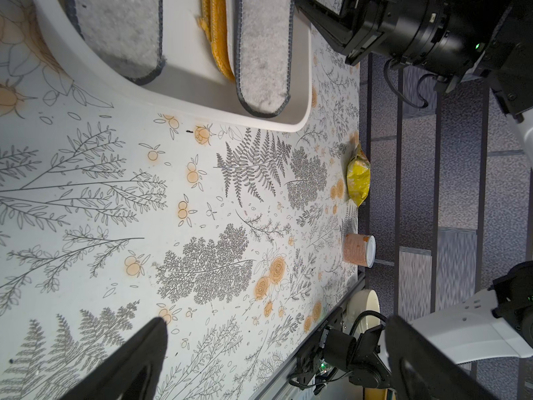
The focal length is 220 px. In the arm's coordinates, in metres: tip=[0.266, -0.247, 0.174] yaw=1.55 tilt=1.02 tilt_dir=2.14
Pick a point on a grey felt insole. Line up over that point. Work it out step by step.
Grey felt insole: pixel (264, 24)
Spot straight below the gripper: (124, 266)
Error right in the image ~ 0.092 m
Error up in the image ~ 0.214 m
Image right, in the arm's axes = (cos(yaw), sin(yaw)) = (cos(1.55), sin(1.55)) = (0.021, 1.000)
Image up, in the arm's axes = (-sin(yaw), cos(yaw)) = (-1.000, 0.021)
Move = error right * image right + error up * image up = 0.092 * (0.021, 1.000) + 0.214 * (-1.000, 0.021) = (-0.212, 0.096) m
Target = tip + move = (0.266, -0.247) + (-0.212, 0.096) = (0.054, -0.151) m
Distance to move = sqrt((-0.212)**2 + 0.096**2) = 0.233 m
Lined up to begin with (within 0.02 m)? 0.233 >= 0.02, so no
